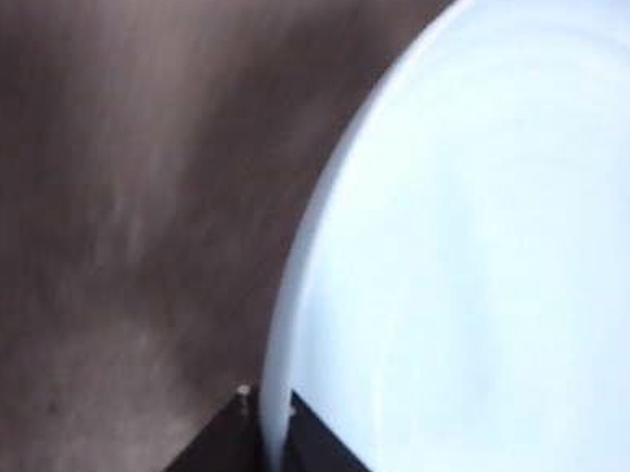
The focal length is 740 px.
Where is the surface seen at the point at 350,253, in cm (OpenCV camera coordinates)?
(0.7, 0.4, 15.4)

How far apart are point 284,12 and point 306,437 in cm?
15.4

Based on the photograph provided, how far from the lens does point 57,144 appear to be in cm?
19.5

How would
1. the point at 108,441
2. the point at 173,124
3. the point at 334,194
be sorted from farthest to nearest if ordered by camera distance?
1. the point at 173,124
2. the point at 108,441
3. the point at 334,194

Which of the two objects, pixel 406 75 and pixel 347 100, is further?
pixel 347 100

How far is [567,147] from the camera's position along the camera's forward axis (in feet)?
0.634

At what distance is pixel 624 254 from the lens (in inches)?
8.21

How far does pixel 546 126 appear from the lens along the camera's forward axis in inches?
7.39

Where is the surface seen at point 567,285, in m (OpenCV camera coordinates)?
(0.065, 0.013, 0.197)

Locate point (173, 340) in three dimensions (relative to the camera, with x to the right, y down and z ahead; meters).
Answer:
(-0.038, 0.028, 0.196)

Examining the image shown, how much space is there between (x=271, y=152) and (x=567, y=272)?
8.8 centimetres

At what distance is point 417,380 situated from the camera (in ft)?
0.553

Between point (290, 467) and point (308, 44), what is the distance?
156mm

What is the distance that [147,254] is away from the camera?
198 mm

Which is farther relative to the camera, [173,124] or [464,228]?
[173,124]

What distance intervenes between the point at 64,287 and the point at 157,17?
0.082 m

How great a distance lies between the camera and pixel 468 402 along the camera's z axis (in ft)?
0.583

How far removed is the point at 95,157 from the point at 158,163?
0.017 metres

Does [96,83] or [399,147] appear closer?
[399,147]

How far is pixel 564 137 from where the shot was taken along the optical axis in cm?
19.2

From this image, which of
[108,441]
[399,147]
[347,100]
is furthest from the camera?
[347,100]

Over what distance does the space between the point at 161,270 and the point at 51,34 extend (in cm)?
7.1

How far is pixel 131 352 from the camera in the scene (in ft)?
0.630
